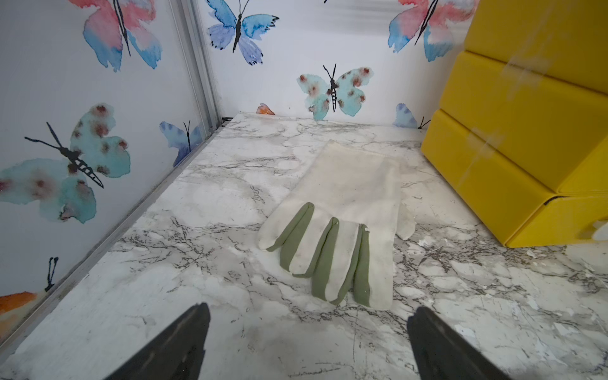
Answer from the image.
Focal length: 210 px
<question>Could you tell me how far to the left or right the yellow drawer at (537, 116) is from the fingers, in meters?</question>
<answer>Should be 0.218 meters right.</answer>
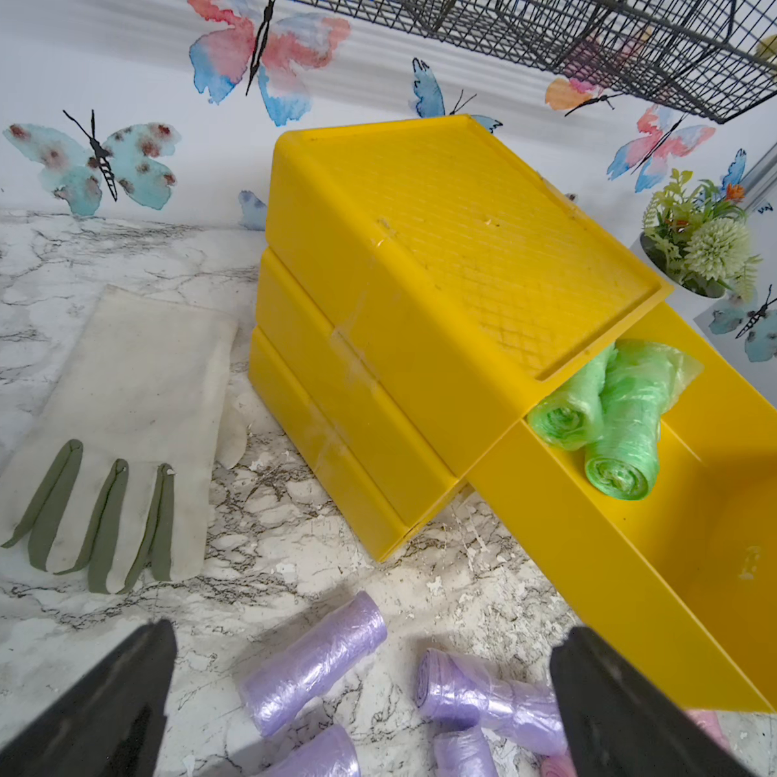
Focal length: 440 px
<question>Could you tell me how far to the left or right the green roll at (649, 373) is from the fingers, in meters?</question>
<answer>Should be 0.175 meters right.</answer>
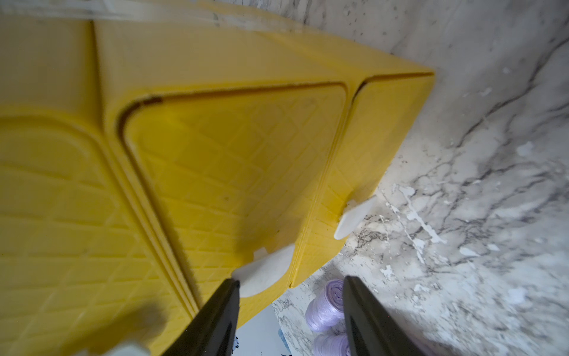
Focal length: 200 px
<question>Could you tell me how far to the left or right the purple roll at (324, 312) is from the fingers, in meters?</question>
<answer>Should be 0.047 meters right.</answer>
